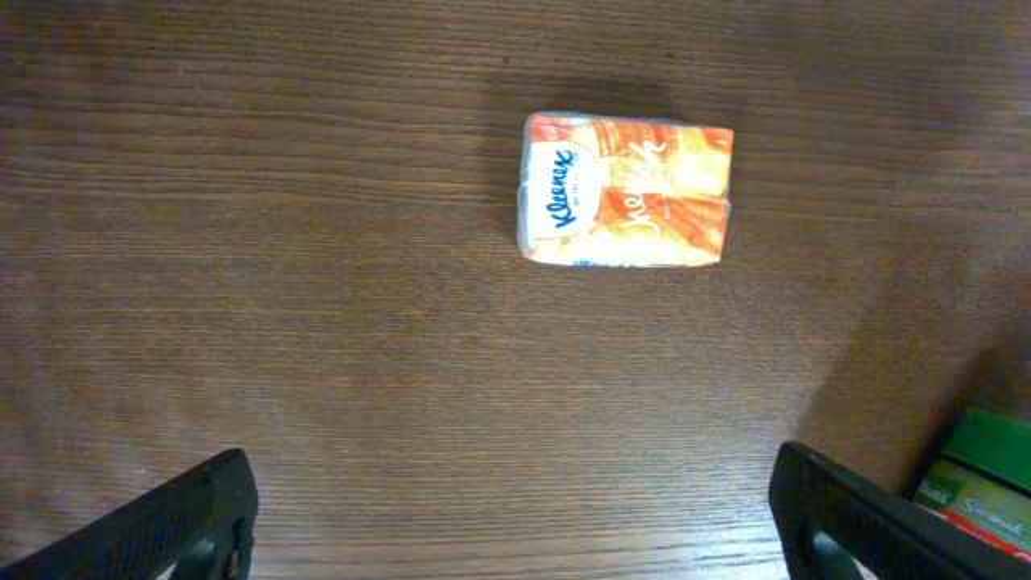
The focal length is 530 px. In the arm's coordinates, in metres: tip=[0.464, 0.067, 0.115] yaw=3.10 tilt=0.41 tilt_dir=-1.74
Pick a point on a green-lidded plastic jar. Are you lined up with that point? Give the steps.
Green-lidded plastic jar: pixel (975, 485)
Going straight down, the gripper lands at: (498, 357)
Gap right in the image ≈ 0.198 m
Gap up in the image ≈ -0.053 m
Image right, in the arm's axes = (cos(yaw), sin(yaw)) = (cos(3.10), sin(3.10)) = (-0.999, 0.042)
Image up, in the arm's axes = (-sin(yaw), cos(yaw)) = (-0.042, -0.999)
Move = gap right * image right + gap up * image up = 0.198 * (-0.999, 0.042) + (-0.053) * (-0.042, -0.999) = (-0.196, 0.061) m
Goal = tip + move = (0.464, 0.067) + (-0.196, 0.061) = (0.268, 0.128) m
Distance to move = sqrt((-0.196)^2 + 0.061^2) = 0.205 m
Lined up (within 0.02 m)? 0.205 >= 0.02, so no
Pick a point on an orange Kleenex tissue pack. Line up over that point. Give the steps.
Orange Kleenex tissue pack: pixel (624, 207)
Going straight down, the gripper lands at: (498, 357)
Gap right in the image ≈ 0.045 m
Gap up in the image ≈ 0.059 m
Image right, in the arm's axes = (cos(yaw), sin(yaw)) = (cos(3.10), sin(3.10)) = (-0.999, 0.042)
Image up, in the arm's axes = (-sin(yaw), cos(yaw)) = (-0.042, -0.999)
Move = gap right * image right + gap up * image up = 0.045 * (-0.999, 0.042) + 0.059 * (-0.042, -0.999) = (-0.047, -0.057) m
Goal = tip + move = (0.464, 0.067) + (-0.047, -0.057) = (0.417, 0.010) m
Distance to move = sqrt((-0.047)^2 + (-0.057)^2) = 0.074 m
Lined up already (within 0.02 m)? 0.074 >= 0.02, so no
